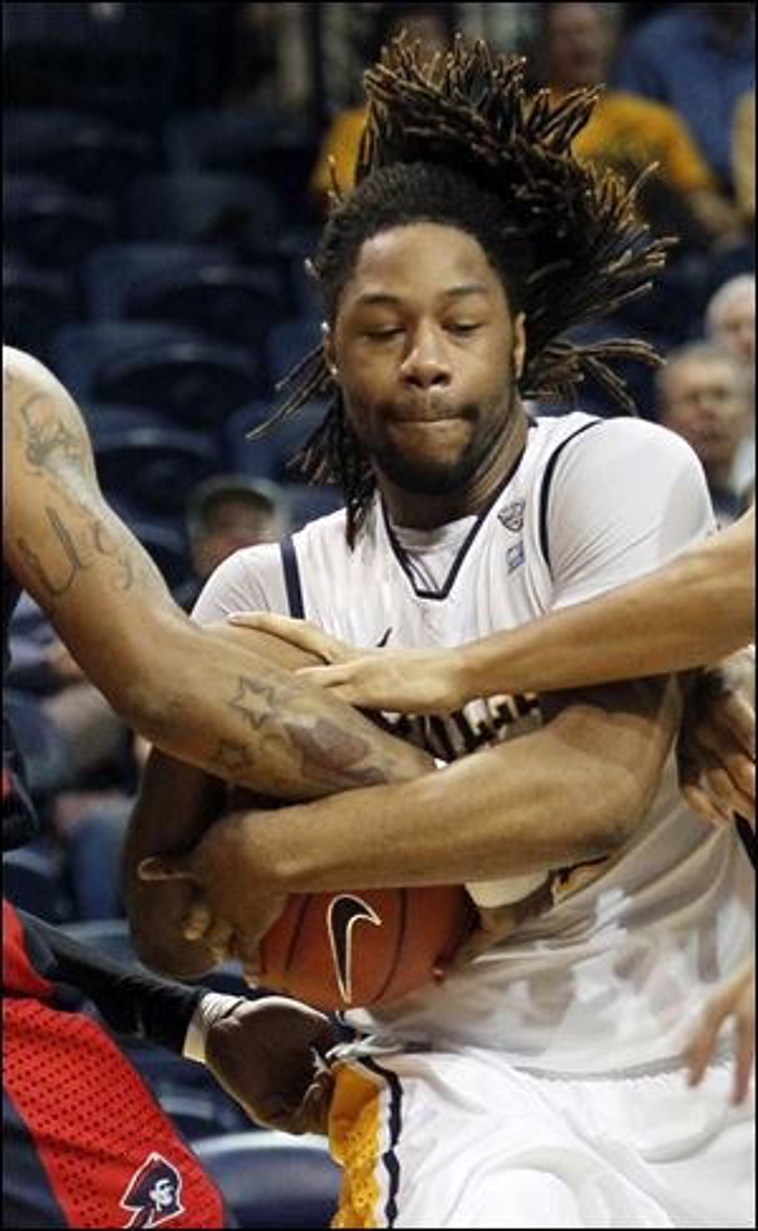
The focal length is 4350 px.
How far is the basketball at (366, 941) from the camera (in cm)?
493.2
